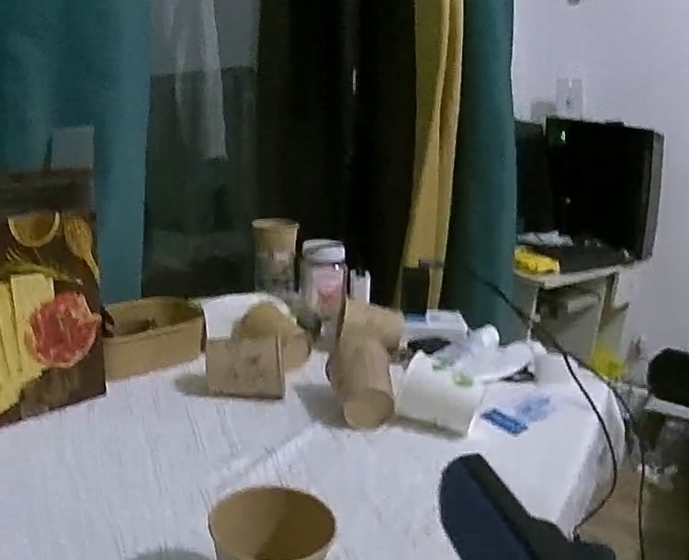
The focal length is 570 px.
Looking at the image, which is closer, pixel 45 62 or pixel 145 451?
pixel 145 451

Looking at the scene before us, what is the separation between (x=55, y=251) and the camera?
51.6 centimetres

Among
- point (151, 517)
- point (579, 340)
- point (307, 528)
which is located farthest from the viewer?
point (579, 340)

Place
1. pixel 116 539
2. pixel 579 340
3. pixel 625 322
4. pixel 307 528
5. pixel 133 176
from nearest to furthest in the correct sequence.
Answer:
1. pixel 307 528
2. pixel 116 539
3. pixel 133 176
4. pixel 579 340
5. pixel 625 322

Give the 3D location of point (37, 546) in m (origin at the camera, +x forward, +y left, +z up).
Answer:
(0.343, 0.220, -0.203)

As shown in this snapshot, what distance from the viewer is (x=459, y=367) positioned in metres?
0.730

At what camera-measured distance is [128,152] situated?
64.9cm

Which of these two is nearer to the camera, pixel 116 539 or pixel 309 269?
pixel 116 539

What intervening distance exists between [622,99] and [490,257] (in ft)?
3.942

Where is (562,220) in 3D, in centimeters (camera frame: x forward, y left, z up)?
(201.1, -83.2, 22.1)

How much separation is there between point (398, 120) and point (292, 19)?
39.9cm

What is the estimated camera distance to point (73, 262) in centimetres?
53.6

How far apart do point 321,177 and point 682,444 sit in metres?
1.640

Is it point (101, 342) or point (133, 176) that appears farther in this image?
point (133, 176)

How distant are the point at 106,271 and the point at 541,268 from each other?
1.093 meters

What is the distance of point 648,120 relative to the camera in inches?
75.60

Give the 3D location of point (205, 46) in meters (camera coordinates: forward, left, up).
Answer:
(1.522, 0.379, 0.689)

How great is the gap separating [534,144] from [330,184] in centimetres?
86.7

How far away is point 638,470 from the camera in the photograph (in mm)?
1907

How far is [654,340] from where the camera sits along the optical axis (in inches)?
79.89

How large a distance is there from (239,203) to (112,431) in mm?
1111

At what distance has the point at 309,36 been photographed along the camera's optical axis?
1.370 meters

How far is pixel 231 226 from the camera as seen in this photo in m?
1.595
